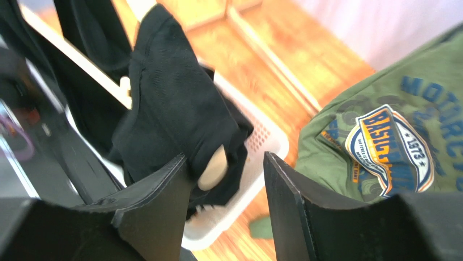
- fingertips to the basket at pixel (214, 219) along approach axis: 2.2 inches
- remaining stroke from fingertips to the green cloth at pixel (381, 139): 6.4 inches
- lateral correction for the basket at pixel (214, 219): left
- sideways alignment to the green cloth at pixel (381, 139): right by 10.5 inches
